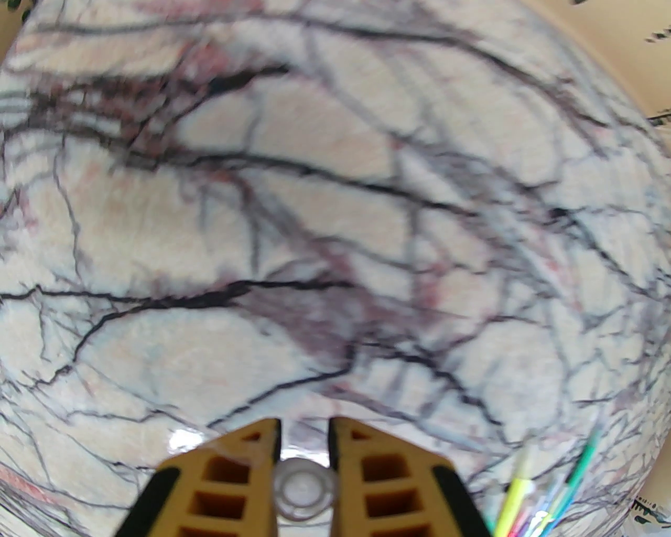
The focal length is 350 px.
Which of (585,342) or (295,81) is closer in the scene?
(295,81)

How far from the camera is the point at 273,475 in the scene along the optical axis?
60 millimetres

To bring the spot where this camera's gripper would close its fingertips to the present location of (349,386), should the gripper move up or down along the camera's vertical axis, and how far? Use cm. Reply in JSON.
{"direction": "down", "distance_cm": 2.5}

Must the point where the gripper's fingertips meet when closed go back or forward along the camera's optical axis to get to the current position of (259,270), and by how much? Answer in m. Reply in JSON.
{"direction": "forward", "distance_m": 0.085}

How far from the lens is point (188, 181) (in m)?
0.17

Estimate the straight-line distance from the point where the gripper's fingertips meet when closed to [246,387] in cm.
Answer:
9.2

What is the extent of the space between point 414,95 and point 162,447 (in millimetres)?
259

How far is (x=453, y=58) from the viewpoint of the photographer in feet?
0.63

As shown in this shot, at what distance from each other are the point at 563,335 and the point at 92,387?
0.33m

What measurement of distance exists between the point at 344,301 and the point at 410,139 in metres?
0.10

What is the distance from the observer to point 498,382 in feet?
0.65

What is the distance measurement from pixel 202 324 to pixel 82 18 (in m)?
0.23

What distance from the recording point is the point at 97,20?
0.16 meters

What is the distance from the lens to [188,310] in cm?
17.2

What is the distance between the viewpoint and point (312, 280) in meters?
0.18

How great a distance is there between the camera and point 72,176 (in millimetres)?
162

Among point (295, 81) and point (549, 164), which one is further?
point (549, 164)

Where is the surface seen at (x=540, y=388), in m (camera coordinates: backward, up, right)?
(-0.204, -0.100, 0.180)

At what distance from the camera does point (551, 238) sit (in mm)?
204

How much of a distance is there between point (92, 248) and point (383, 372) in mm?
176

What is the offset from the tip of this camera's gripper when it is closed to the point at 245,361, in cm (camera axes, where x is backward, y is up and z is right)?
(-8.5, -0.8, -2.6)

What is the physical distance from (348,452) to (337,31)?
0.711 feet

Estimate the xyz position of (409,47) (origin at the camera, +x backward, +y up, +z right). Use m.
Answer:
(-0.189, 0.136, 0.068)

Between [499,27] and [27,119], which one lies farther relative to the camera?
[499,27]

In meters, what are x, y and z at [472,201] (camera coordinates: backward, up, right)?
(-0.193, 0.034, 0.102)
